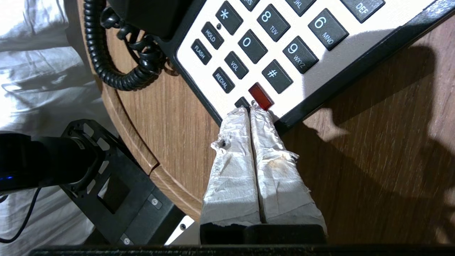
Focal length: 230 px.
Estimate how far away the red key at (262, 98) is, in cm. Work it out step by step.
Physical span ≈ 1.5 cm
Opposite edges: (252, 86), (269, 107)
Span in the image = √((269 − 252)² + (107 − 86)²) = 27 px
Depth = focal length × physical span / span in the image = 230 × 1.5 / 27 = 12.8 cm
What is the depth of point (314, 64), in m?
0.104
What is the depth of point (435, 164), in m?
0.125
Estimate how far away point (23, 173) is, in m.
0.323
